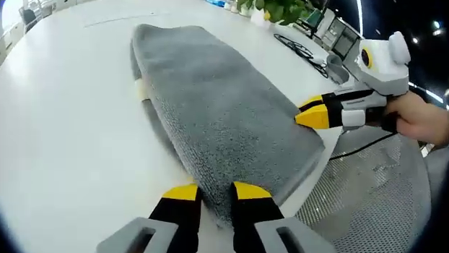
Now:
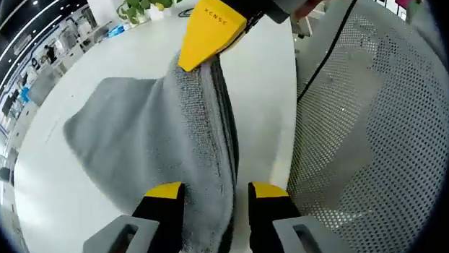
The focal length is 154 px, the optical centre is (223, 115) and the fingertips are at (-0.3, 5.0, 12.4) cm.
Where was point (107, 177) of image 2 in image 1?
[165, 97]
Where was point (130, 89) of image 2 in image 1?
[230, 54]
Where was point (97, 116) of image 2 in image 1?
[183, 45]
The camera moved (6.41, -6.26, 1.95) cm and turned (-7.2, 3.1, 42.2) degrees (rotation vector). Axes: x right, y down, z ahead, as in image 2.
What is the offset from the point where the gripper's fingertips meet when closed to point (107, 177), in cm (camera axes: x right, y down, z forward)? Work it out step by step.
In image 1: (165, 97)
Lens distortion: too large to triangulate
Estimated depth: about 13.6 cm
Right of the camera: about -14.2 cm
Down from the camera: about 7.6 cm
From the fingertips = (right, down, depth) - fingertips = (-14.2, 7.6, 13.6) - (-0.3, 5.0, 12.4) = (-13.9, 2.6, 1.2) cm
If I closed now, would that point be between the fingertips? no
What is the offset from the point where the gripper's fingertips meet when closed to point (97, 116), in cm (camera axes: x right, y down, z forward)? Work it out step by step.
In image 1: (183, 45)
Lens distortion: too large to triangulate
Estimated depth: about 20.0 cm
Right of the camera: about -22.0 cm
Down from the camera: about 0.3 cm
From the fingertips = (right, down, depth) - fingertips = (-22.0, 0.3, 20.0) - (-0.3, 5.0, 12.4) = (-21.7, -4.7, 7.6) cm
If I closed now, would that point be between the fingertips? no
